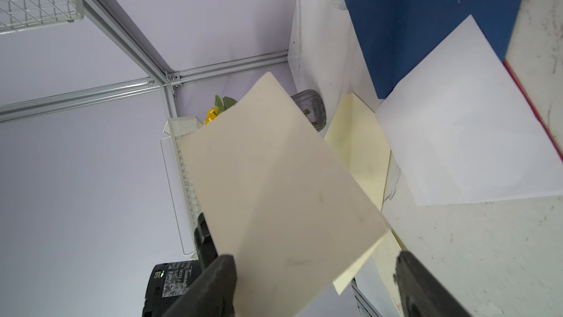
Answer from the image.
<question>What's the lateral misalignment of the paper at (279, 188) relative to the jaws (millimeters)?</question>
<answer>19 millimeters to the left.</answer>
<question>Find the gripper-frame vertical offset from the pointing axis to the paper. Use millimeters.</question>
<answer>7 millimeters up.</answer>
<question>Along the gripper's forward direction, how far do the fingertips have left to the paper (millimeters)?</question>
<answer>36 millimeters.</answer>
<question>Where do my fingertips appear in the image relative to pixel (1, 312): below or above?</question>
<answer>Above.</answer>
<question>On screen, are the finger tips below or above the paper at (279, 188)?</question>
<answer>Below.</answer>
